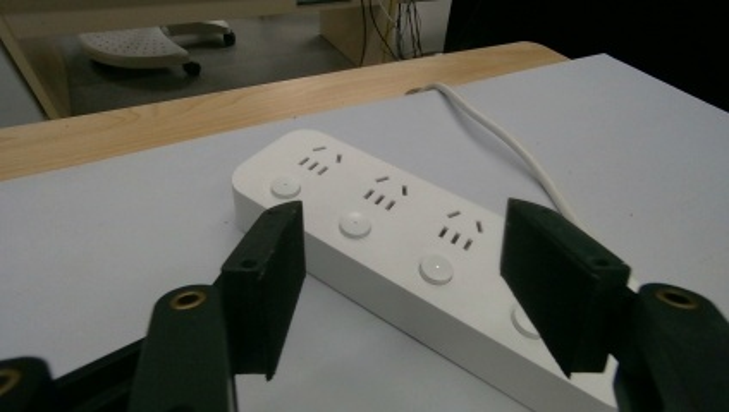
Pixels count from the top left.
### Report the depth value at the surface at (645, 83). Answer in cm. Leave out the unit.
39.7

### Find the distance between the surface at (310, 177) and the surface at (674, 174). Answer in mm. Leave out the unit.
279

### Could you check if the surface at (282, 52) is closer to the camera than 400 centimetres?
yes

